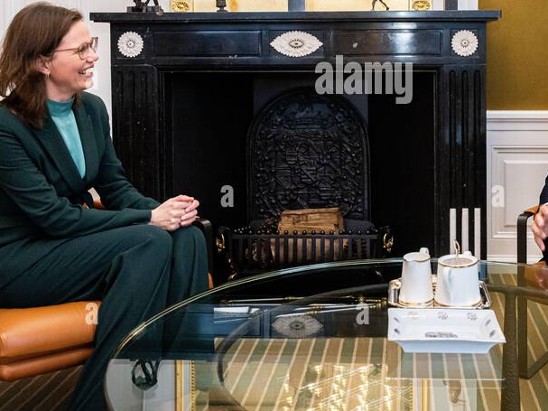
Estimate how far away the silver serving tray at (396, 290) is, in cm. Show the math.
Edge pixels: (387, 291), (488, 293)
Real size ≈ 25.2 cm
Apparent size = √((488 - 387)² + (293 - 291)²) = 101 px
Focal length ≈ 850 px
Depth = focal length · real size / apparent size = 850 · 25.2 / 101 = 212.1 cm
